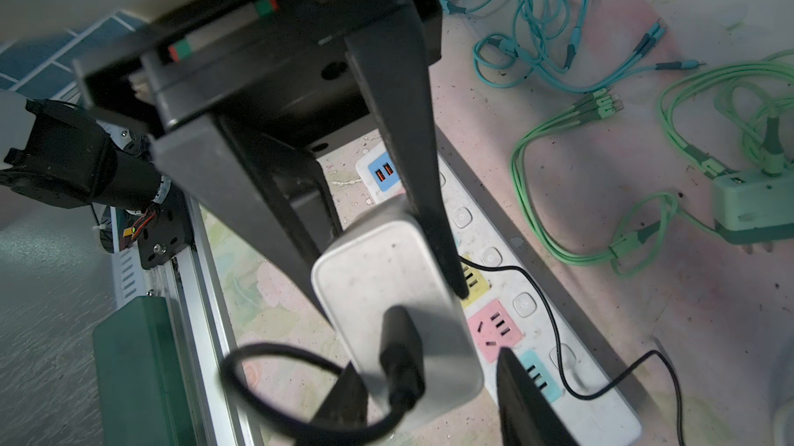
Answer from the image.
| the white adapter at (x=375, y=271) L/R of the gripper | left |
| the power strip at (x=504, y=311) lateral side vs the fingertips | right |
| forward gap from the fingertips along the gripper's pointing direction to the power strip at (x=504, y=311) | 11.1 cm |
| up-down alignment to the white adapter at (x=375, y=271), tool frame | 3.5 cm up |
